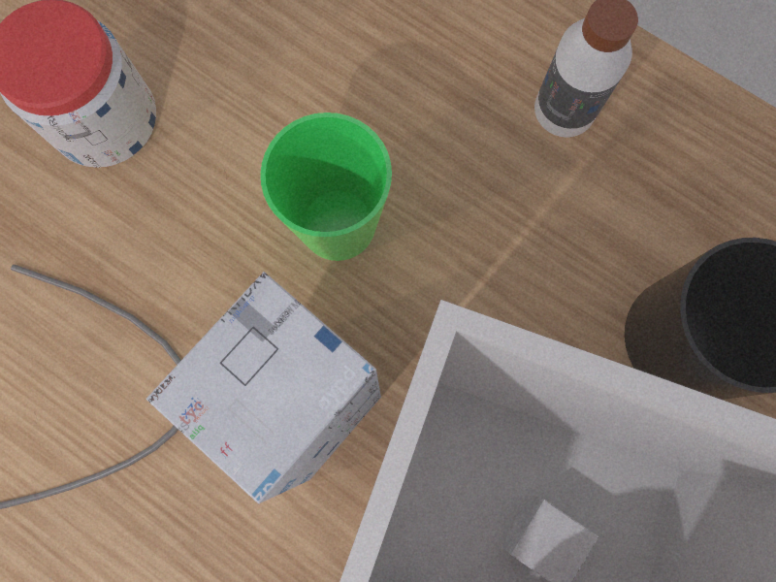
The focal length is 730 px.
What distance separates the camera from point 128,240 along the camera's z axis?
0.527 m

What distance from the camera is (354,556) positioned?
273mm

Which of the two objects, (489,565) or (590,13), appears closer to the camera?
(590,13)

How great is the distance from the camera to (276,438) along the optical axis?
304mm

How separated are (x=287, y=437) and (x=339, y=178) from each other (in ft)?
0.823

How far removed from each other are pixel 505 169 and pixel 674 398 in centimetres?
28.6

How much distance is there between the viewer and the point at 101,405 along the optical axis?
503 mm

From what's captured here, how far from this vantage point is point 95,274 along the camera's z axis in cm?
52.2

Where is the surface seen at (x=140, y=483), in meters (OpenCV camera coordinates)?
(-0.168, 0.130, 0.492)

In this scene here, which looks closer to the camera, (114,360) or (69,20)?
(69,20)

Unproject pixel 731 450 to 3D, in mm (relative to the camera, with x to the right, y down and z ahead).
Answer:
(157, 73, 331)

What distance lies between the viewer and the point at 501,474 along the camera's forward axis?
1.607 ft

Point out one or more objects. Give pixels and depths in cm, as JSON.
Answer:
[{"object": "cup", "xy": [328, 182], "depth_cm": 51.6}, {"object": "jar", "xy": [74, 83], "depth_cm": 44.6}]

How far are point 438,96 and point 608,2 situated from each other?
151 mm

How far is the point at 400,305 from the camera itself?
1.696ft

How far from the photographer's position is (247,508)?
1.603 ft

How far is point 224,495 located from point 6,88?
11.54 inches

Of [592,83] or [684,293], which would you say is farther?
[592,83]
